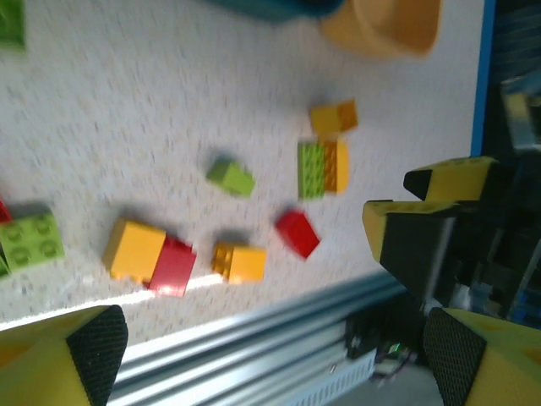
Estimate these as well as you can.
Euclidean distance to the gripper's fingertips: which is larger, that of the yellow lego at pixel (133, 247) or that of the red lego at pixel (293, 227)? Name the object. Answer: red lego
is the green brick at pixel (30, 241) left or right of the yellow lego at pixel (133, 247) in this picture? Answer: left
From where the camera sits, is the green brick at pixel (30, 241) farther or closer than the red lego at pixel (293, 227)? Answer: closer
